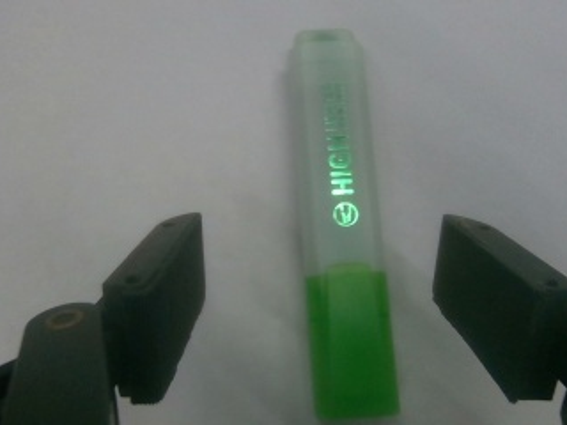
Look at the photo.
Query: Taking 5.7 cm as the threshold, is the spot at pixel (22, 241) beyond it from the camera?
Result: yes
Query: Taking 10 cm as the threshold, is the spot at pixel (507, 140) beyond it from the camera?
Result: yes
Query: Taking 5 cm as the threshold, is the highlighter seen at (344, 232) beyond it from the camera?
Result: yes
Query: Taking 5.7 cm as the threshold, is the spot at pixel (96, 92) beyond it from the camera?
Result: yes
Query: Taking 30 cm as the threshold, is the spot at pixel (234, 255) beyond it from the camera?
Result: no
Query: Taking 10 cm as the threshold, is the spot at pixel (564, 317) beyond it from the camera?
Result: no
